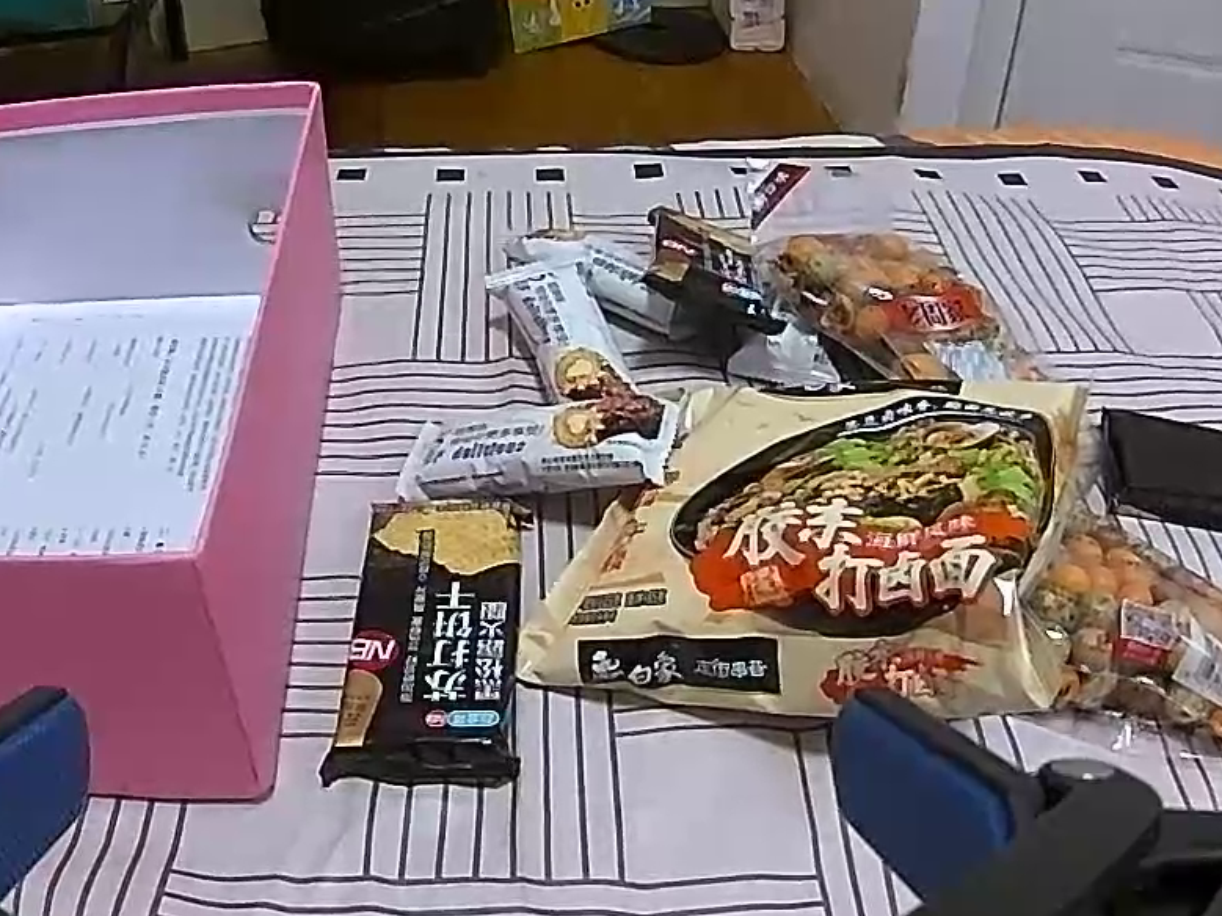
Sweeping the big noodle packet near 844,556 away from the dark biscuit bar near 436,642 means moving it which way in the image, left or right?
right
If my eyes are on the big noodle packet near 844,556 and I'm where the camera is, should I glance left or right to spot the small white wrapped bar near 530,457?
left
If you spun the picture half a turn, which of the small white wrapped bar near 530,457 or the dark biscuit bar near 436,642 would sit higher in the frame?
the dark biscuit bar
